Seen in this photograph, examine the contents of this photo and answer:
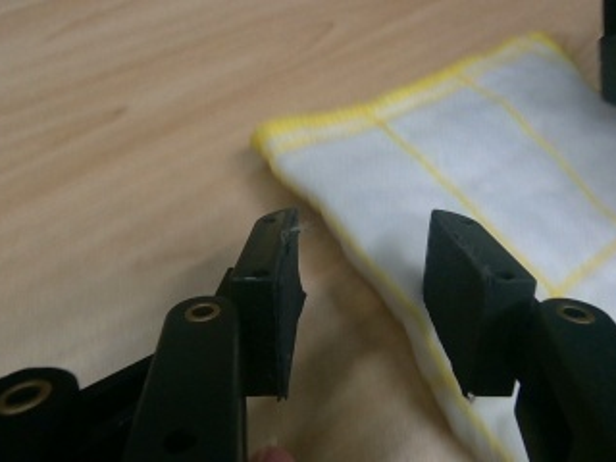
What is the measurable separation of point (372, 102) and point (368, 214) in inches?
2.45

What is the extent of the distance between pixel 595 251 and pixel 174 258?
13.8 centimetres

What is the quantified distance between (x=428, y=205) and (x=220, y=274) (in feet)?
0.216

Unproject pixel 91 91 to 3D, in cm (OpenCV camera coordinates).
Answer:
(-7.9, -5.1, 15.4)

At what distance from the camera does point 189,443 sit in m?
0.050

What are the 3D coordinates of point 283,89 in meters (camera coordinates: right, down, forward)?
(-0.009, -0.056, 0.165)

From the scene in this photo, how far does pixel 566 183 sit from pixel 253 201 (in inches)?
4.51

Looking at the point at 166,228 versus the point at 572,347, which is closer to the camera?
the point at 572,347

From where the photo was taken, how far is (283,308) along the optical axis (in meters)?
0.079

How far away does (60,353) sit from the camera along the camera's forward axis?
0.110 m

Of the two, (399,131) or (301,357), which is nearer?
(301,357)

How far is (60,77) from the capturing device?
0.512 feet

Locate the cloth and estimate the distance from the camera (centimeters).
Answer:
(513, 181), 14.2 centimeters

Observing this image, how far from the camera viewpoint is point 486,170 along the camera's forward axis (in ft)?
0.468

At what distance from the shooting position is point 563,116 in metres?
0.168

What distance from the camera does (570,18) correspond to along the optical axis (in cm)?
21.2

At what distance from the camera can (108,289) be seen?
0.120 metres

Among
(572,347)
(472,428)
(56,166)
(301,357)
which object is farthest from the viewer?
(56,166)
